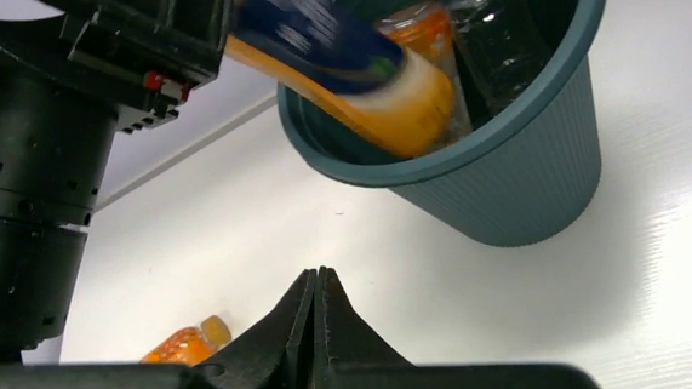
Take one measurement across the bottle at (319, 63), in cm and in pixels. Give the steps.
Real size ~ 5.7 cm
Edges: (298, 93), (353, 17)
Size in pixels = sqrt((353 - 298)**2 + (93 - 17)**2) = 94 px
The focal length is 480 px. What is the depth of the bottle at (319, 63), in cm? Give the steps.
Depth = focal length * real size / size in pixels = 480 * 5.7 / 94 = 29.1 cm
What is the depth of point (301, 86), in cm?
27.9
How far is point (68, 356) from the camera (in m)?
0.86
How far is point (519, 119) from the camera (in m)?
0.24
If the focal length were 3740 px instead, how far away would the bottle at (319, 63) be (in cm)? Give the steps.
Depth = focal length * real size / size in pixels = 3740 * 5.7 / 94 = 226.8 cm
